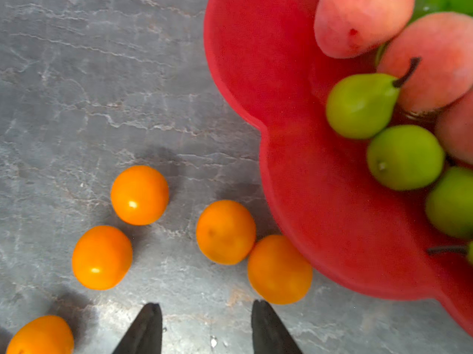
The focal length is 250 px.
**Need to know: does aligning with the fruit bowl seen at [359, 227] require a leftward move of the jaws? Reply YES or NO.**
NO

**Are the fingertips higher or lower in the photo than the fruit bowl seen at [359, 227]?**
lower

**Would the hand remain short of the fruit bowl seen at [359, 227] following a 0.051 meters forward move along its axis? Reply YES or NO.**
NO

